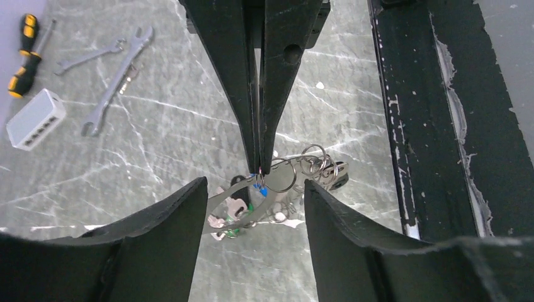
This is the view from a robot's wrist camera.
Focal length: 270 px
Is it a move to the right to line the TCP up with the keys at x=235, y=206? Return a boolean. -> false
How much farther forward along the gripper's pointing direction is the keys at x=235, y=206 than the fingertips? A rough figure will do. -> About 7 centimeters, forward only.
